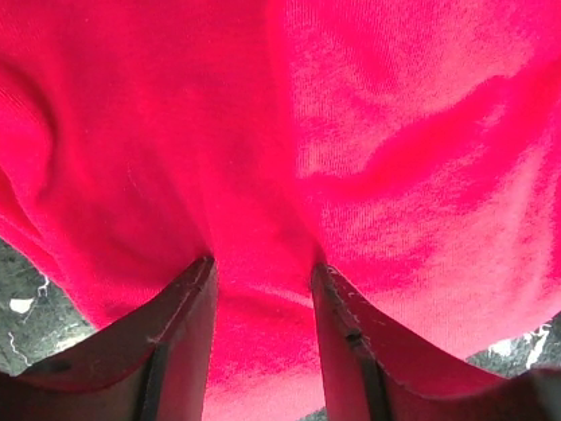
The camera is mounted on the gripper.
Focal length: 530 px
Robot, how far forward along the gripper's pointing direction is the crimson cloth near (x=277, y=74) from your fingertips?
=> 0.022 m
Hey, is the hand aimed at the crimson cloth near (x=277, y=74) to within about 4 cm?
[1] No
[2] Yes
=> 1
